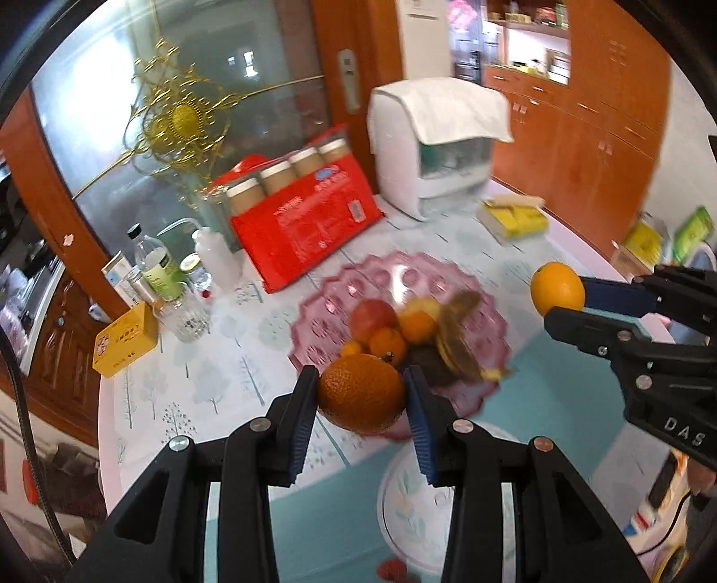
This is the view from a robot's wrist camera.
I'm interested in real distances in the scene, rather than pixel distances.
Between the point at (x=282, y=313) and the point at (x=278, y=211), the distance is 173 millimeters.
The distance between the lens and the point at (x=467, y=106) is 397 millimeters.
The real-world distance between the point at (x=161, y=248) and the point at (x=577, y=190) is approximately 2190 millimeters.
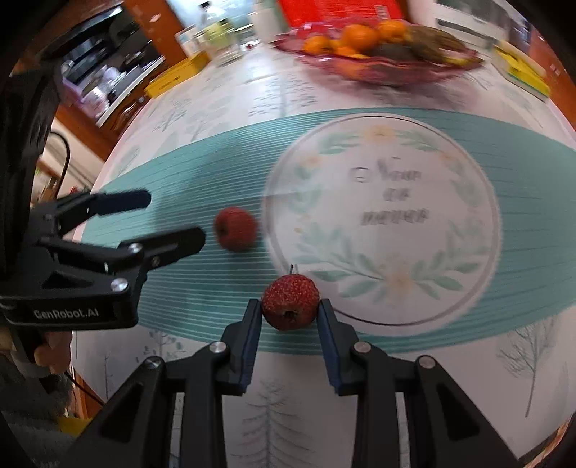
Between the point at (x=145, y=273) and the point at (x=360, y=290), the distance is 123 millimeters.
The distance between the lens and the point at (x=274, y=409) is 118 millimeters.
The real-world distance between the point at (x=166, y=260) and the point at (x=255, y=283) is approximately 69 millimeters.
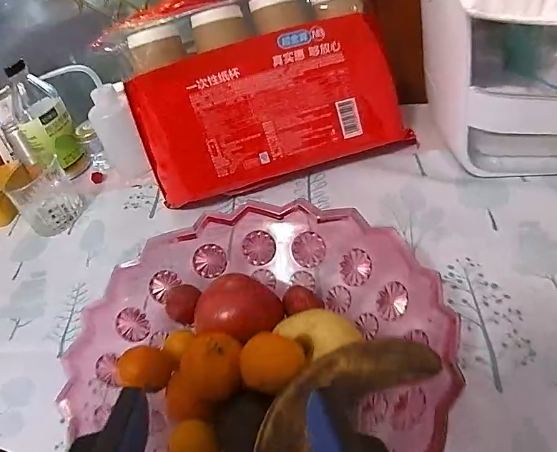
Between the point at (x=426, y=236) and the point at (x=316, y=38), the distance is 227 millimeters.
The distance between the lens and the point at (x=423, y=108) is 564 millimeters.
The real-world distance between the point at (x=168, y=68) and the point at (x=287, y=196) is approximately 187 millimeters.
